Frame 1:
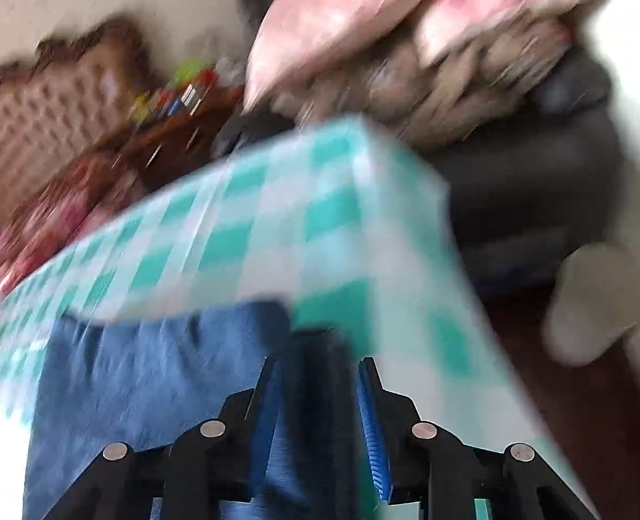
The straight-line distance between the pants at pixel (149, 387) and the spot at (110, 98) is 150.7 cm.
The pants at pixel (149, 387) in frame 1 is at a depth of 17.4 cm.
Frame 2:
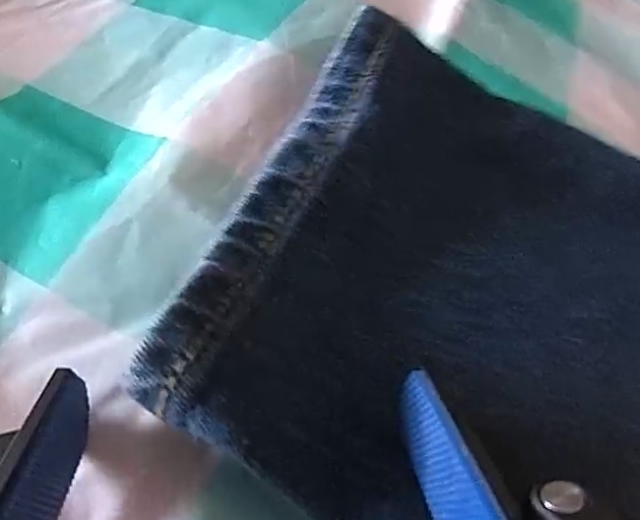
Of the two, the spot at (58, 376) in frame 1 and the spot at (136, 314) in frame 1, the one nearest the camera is the spot at (58, 376) in frame 1.
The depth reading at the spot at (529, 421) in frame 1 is 19.6 cm.
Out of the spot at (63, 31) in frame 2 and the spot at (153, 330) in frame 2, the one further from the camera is the spot at (63, 31) in frame 2.
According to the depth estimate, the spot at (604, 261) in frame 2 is 17.4 cm from the camera.
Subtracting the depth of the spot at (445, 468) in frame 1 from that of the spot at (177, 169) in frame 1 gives 97.9 cm.
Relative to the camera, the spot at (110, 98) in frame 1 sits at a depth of 111.6 cm.
